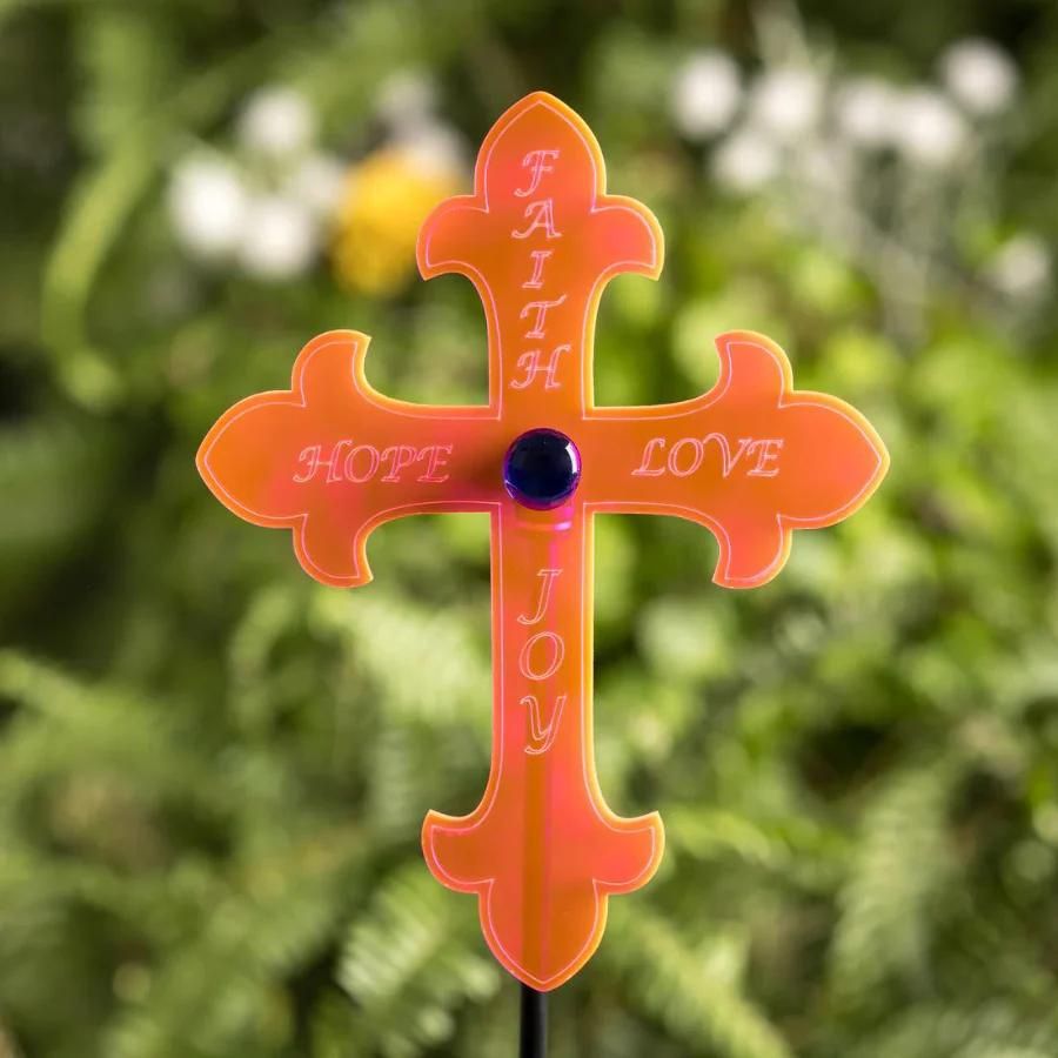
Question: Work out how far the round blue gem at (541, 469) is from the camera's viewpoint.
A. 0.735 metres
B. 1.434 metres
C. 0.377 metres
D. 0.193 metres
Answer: C

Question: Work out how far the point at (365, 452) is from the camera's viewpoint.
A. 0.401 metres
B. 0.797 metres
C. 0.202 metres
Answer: A

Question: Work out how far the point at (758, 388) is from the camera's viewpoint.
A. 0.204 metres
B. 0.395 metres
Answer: B

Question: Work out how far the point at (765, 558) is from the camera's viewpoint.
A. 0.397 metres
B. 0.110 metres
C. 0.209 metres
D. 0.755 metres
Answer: A

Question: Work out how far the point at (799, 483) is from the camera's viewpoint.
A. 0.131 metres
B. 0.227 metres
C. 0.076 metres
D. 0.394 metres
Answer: D

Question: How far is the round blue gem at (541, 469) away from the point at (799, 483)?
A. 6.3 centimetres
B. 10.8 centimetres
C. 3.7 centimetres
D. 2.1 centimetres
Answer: A

